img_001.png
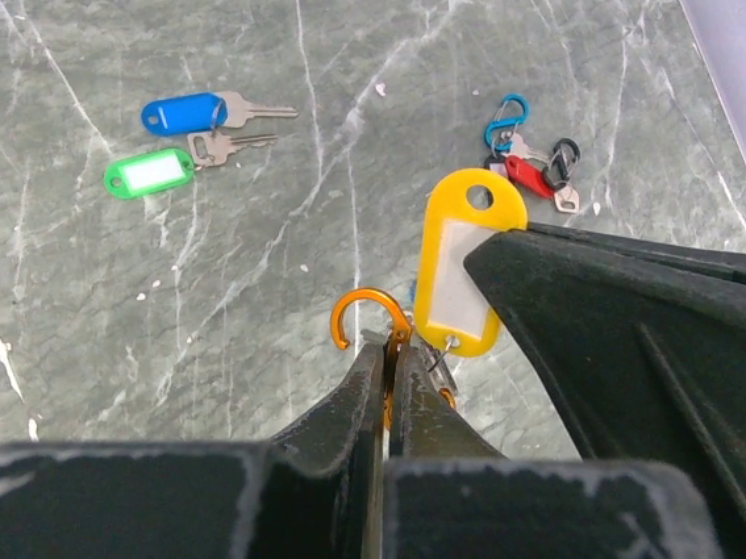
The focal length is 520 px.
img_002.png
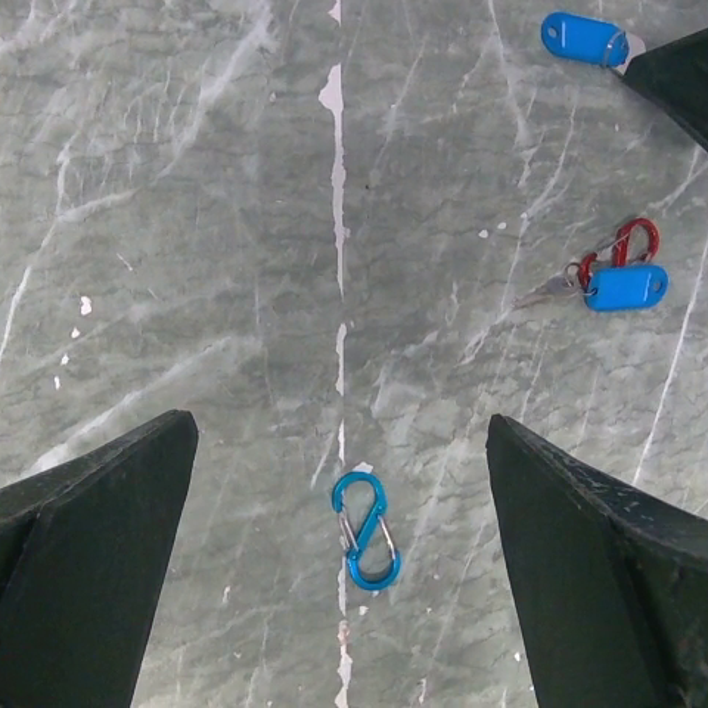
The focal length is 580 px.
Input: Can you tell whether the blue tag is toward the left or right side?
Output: right
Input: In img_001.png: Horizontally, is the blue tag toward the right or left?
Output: left
